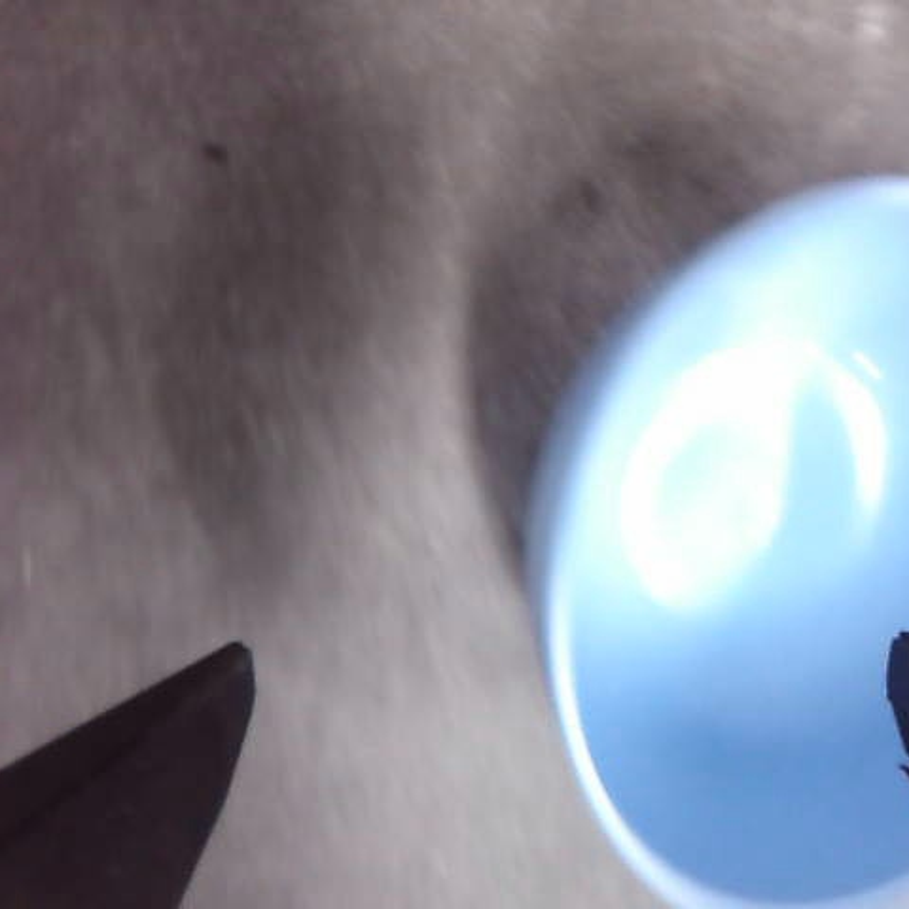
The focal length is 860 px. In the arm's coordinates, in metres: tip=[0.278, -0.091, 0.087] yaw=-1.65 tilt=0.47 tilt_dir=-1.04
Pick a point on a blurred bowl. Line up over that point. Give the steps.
Blurred bowl: at (834, 542)
Spot straight below the gripper: (552, 639)
Error right in the picture ≈ 0.096 m
Error up in the picture ≈ -0.001 m
Picture right, in the arm's axes = (cos(yaw), sin(yaw)) = (cos(-1.65), sin(-1.65)) = (-0.079, -0.997)
Picture up, in the arm's axes = (-sin(yaw), cos(yaw)) = (0.997, -0.079)
Move = error right × picture right + error up × picture up = 0.096 × (-0.079, -0.997) + (-0.001) × (0.997, -0.079) = (-0.009, -0.096) m
New position = tip + move = (0.278, -0.091) + (-0.009, -0.096) = (0.269, -0.187) m
Length of the move = √((-0.009)² + (-0.096)²) = 0.096 m
Lined up to begin with (within 0.02 m)? 0.096 ≥ 0.02, so no
